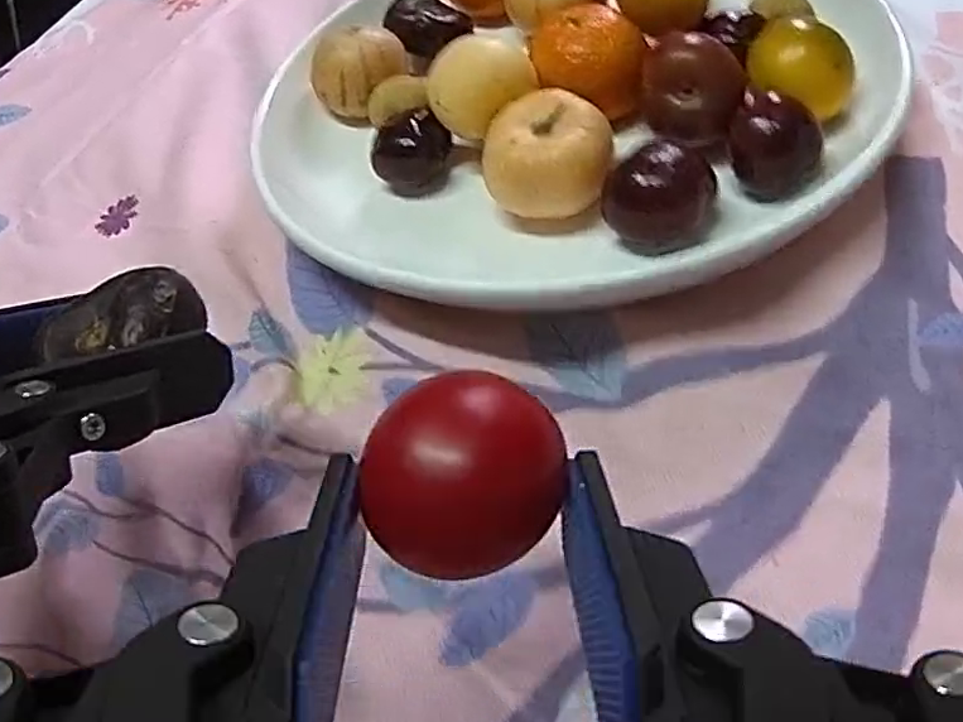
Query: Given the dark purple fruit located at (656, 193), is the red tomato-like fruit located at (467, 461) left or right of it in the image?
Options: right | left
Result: left
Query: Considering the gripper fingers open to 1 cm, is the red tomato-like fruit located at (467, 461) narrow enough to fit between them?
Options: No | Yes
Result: No
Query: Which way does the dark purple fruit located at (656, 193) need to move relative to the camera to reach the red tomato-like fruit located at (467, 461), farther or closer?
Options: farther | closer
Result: closer
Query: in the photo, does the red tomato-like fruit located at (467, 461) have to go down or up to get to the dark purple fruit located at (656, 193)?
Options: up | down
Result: up
